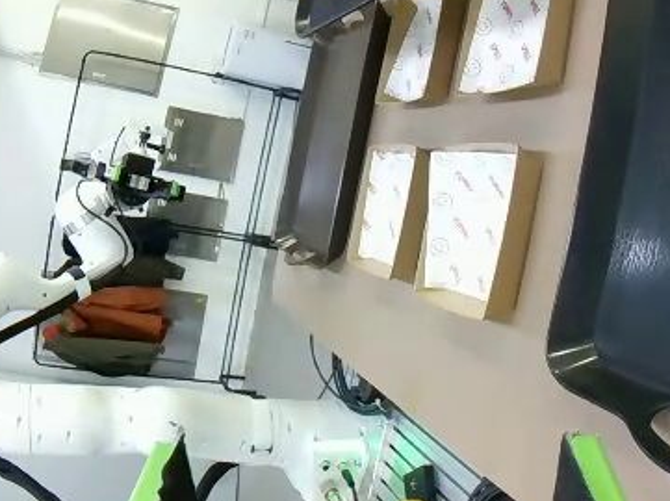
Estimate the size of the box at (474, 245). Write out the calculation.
Real size ≈ 15.3 cm
Endpoints: (465, 317), (488, 144)
Apparent size = √((488 - 465)² + (317 - 144)²) = 175 px
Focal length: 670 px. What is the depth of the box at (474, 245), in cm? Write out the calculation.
Depth = focal length · real size / apparent size = 670 · 15.3 / 175 = 58.6 cm
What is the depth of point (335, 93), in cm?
103.3
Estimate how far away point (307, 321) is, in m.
1.007
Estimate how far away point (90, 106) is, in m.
3.728
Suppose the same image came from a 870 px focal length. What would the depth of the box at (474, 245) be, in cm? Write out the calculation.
Depth = focal length · real size / apparent size = 870 · 15.3 / 175 = 76.1 cm
